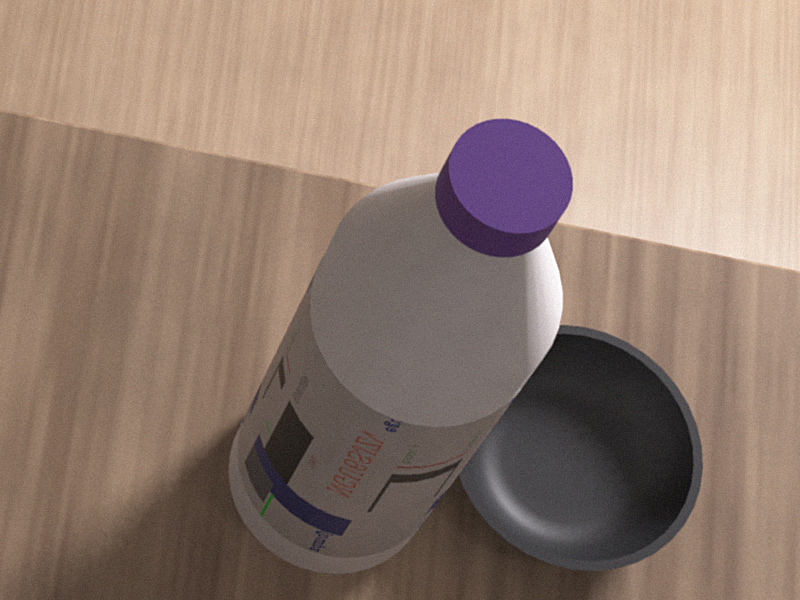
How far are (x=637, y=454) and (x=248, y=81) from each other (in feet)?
3.10

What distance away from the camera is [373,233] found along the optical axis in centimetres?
60.3

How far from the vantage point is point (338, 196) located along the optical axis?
785 millimetres

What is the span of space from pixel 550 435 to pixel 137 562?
13.6cm

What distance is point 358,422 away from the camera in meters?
0.63

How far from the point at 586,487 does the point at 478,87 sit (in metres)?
0.98

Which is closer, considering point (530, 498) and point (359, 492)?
point (359, 492)

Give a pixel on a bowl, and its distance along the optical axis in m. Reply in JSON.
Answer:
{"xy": [590, 457], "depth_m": 0.763}

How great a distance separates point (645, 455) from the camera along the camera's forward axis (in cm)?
76.6

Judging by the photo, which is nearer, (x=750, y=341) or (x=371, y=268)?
(x=371, y=268)

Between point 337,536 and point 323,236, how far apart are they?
116 mm

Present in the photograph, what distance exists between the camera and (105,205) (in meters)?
0.76

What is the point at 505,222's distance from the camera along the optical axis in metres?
0.56

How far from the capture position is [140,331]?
748 millimetres

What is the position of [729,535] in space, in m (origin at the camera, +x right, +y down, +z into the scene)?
(0.103, 0.074, 0.768)

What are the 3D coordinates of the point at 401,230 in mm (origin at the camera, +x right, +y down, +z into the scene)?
(0, -17, 593)

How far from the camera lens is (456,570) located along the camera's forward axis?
2.430 ft
